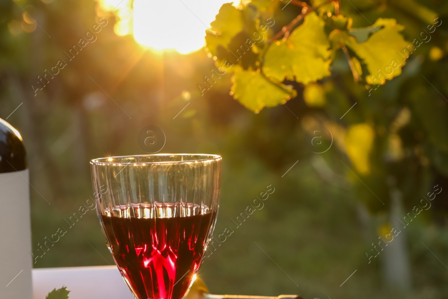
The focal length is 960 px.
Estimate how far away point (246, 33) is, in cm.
62.0
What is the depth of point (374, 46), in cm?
61.4
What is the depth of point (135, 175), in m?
0.621
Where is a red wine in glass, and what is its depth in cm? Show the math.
Location: (158, 247)
Opposite edges: (105, 233), (201, 258)
Span in the image = √((201 - 105)² + (258 - 233)²) = 99 px
Physical span ≈ 6.7 cm
Distance = focal length · physical span / span in the image = 960 · 6.7 / 99 = 65.0 cm
